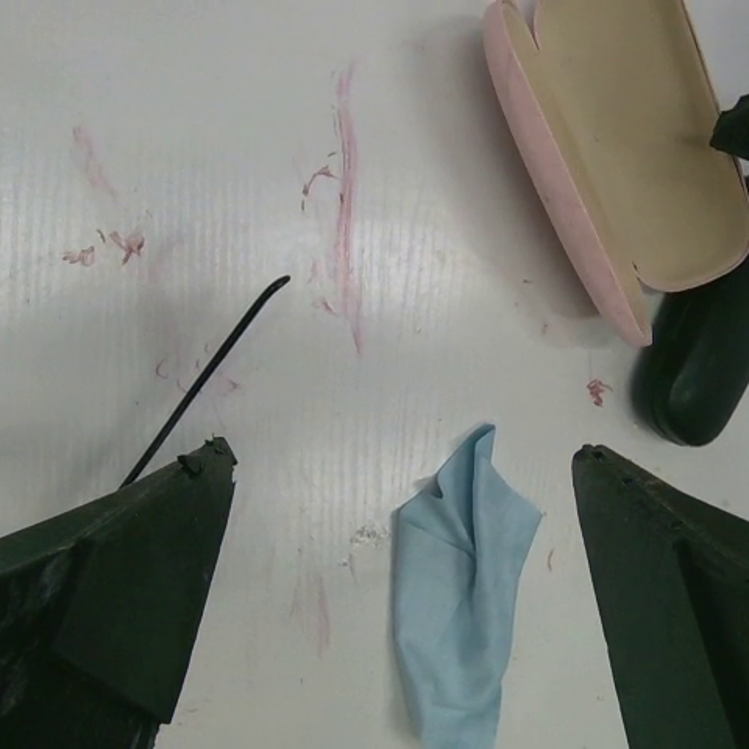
The lateral move that lines the hand up with the light-blue cloth seen at (467, 529) is 0.9 inches to the right.
The distance between the lens and the light-blue cloth seen at (467, 529) is 11.2 inches.
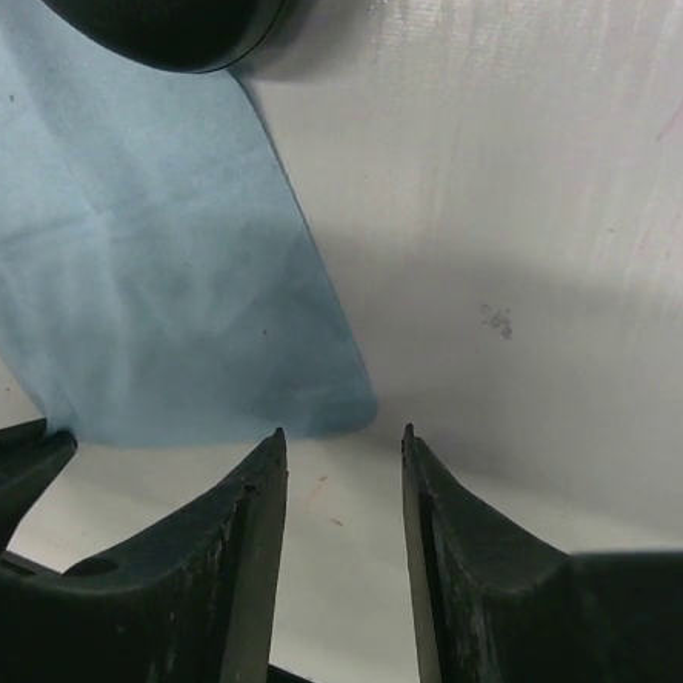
The lateral move that lines the hand up with the light-blue cloth seen at (99, 197) is 2.5 inches to the left.
The distance between the lens and the light-blue cloth seen at (99, 197) is 6.2 inches.
